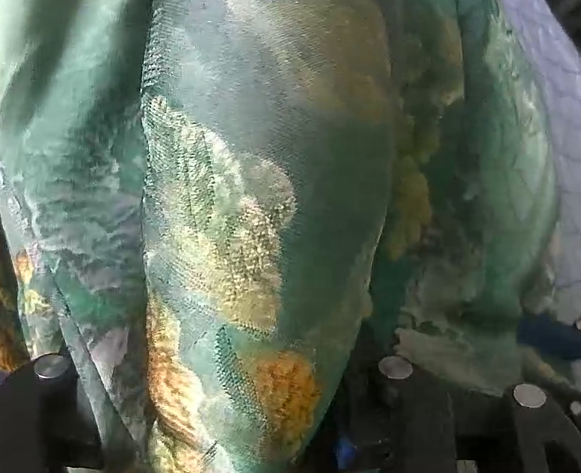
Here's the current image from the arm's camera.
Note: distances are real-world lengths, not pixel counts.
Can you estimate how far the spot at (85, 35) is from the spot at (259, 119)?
4.8 cm.
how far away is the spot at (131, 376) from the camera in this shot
8.1 cm.
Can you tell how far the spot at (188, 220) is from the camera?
6.6 cm.
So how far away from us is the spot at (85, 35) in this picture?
8.2 cm.
